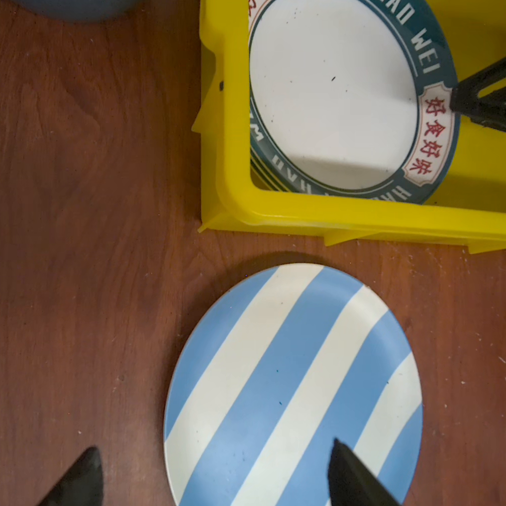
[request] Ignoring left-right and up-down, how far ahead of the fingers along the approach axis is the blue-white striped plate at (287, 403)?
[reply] 118 mm or so.
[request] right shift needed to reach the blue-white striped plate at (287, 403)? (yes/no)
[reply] yes
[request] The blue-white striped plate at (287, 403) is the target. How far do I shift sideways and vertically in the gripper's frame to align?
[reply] It's 53 mm to the right and 106 mm down in the gripper's frame.
